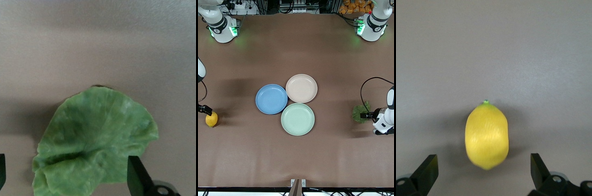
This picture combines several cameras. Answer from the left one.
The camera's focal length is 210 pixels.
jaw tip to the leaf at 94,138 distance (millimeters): 35
